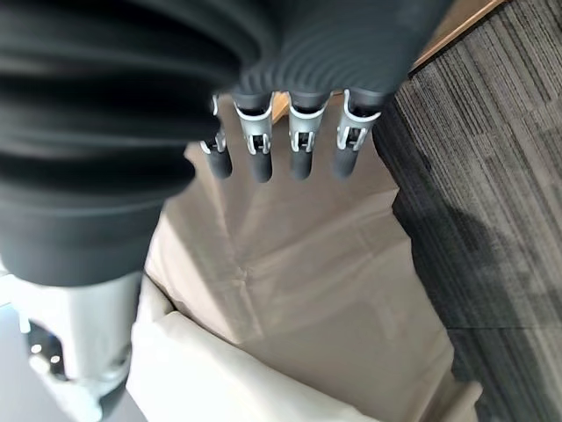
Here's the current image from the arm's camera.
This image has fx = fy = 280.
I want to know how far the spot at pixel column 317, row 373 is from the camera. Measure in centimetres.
It's roughly 32.0 centimetres from the lens.
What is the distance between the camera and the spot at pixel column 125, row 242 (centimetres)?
It's 6.4 centimetres away.
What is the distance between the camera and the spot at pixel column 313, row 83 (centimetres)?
Estimated at 8.1 centimetres.
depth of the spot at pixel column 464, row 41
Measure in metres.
0.545 metres.
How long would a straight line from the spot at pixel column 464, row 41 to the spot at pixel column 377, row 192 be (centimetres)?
My estimate is 37.1 centimetres.
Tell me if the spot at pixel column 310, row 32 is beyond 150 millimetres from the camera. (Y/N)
N.
